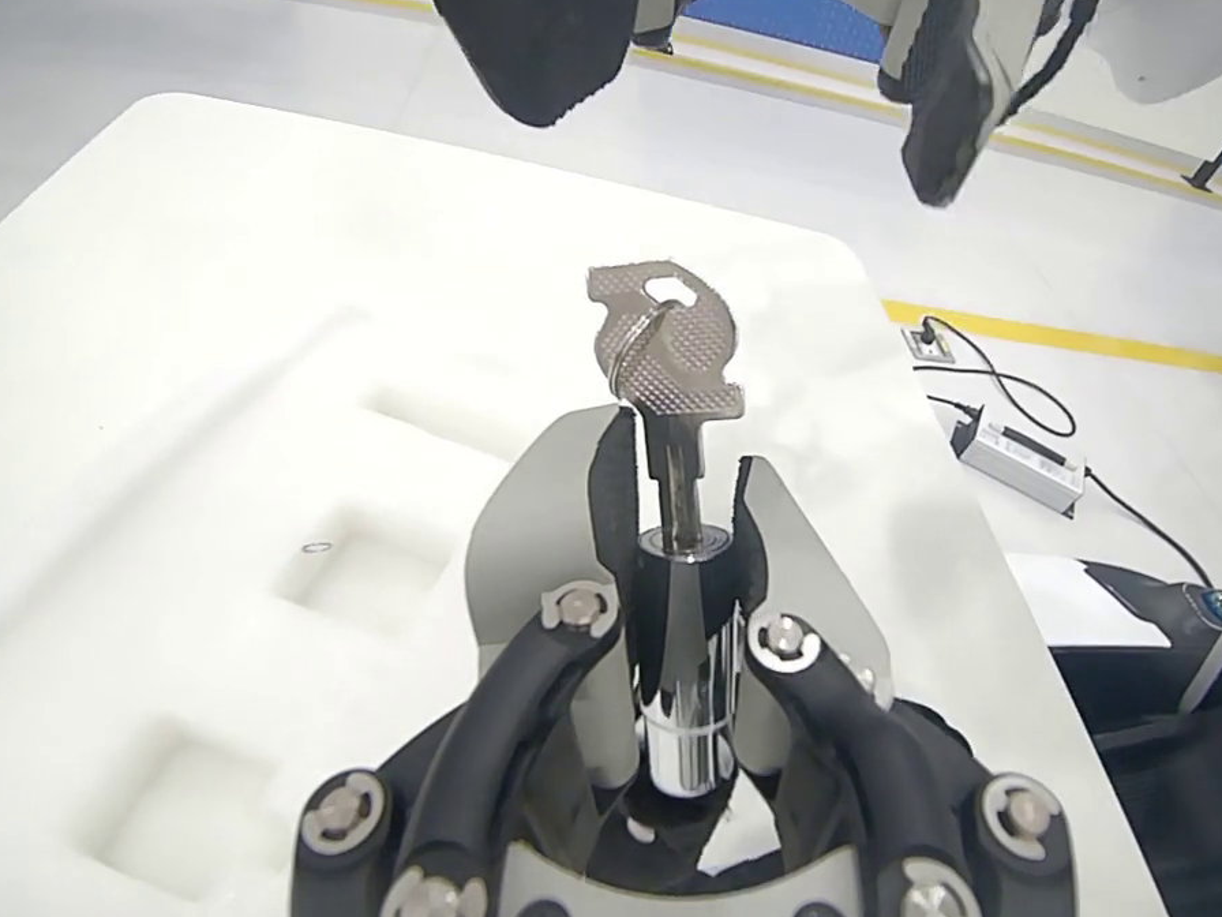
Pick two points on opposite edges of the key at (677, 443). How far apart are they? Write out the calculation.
True size ≈ 5.1 cm
Endpoints: (656, 260), (690, 552)
Apparent size = √((690 - 656)² + (552 - 260)²) = 294 px
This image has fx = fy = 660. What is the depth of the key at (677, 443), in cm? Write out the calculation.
Depth = focal length × true size / apparent size = 660 × 5.1 / 294 = 11.4 cm
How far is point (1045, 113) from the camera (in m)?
3.113
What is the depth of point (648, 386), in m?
0.111
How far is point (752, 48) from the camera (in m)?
2.814
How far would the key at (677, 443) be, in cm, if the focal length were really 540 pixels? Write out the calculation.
Depth = focal length × true size / apparent size = 540 × 5.1 / 294 = 9.4 cm
